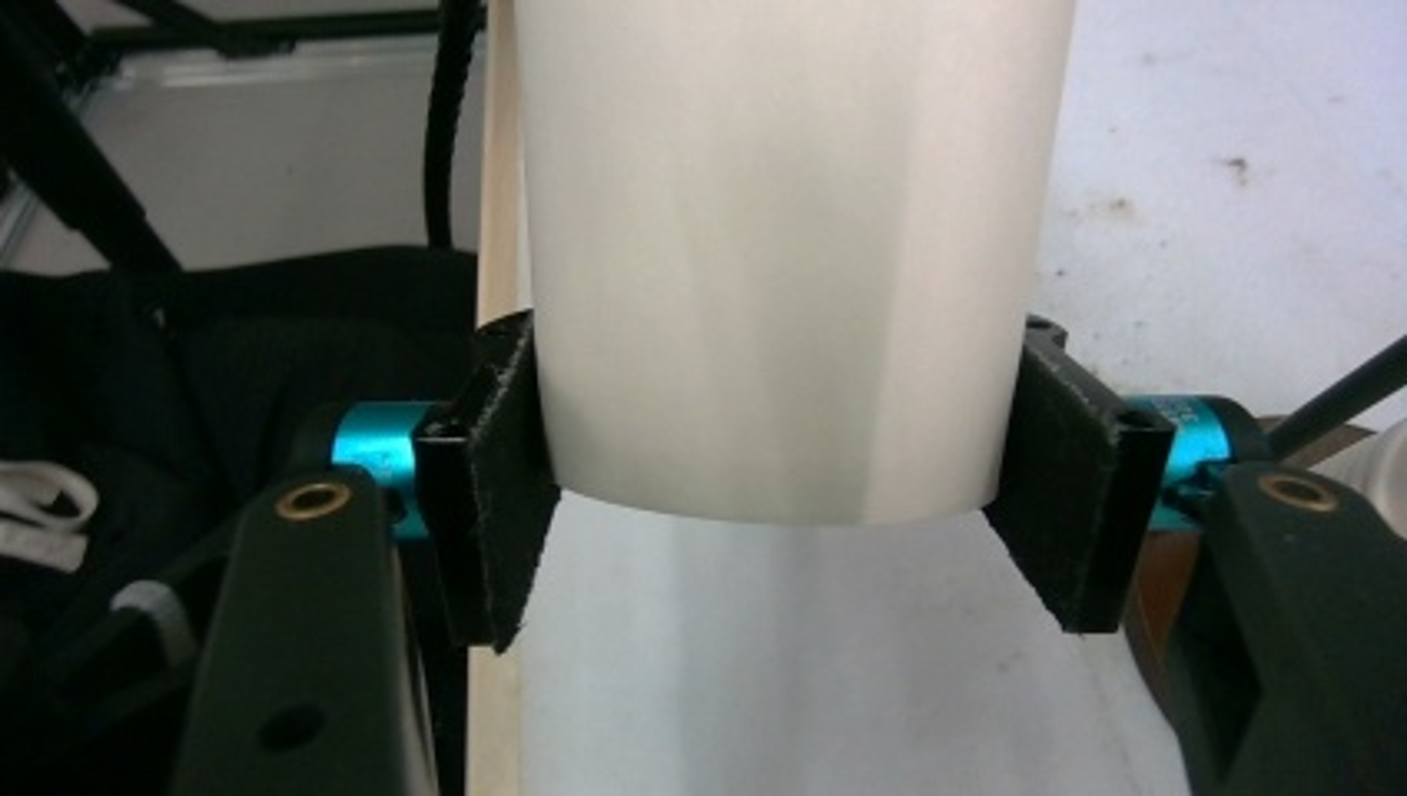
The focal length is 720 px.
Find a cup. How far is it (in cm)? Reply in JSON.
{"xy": [781, 250], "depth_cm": 5.7}
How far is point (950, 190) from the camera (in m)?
0.058
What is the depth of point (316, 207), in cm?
111.6
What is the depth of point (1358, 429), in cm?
19.5
